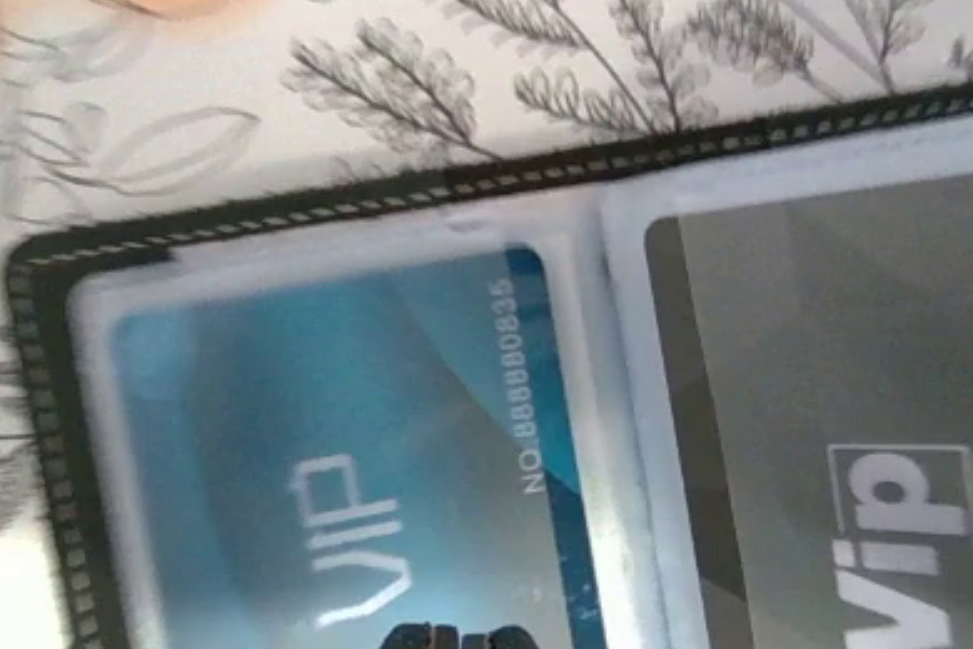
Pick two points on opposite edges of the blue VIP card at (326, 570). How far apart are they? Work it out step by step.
Actual size ≈ 6.0 cm
Edge pixels: (131, 602), (584, 528)
Size in the image = √((584 − 131)² + (602 − 528)²) = 459 px
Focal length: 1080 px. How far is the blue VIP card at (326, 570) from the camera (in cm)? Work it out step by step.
Distance from the camera = focal length × actual size ÷ size in the image = 1080 × 6.0 ÷ 459 = 14.1 cm
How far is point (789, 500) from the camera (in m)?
0.128
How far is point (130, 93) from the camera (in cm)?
13.9
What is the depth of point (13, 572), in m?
0.140
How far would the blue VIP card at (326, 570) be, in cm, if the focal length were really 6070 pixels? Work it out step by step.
Distance from the camera = focal length × actual size ÷ size in the image = 6070 × 6.0 ÷ 459 = 79.3 cm
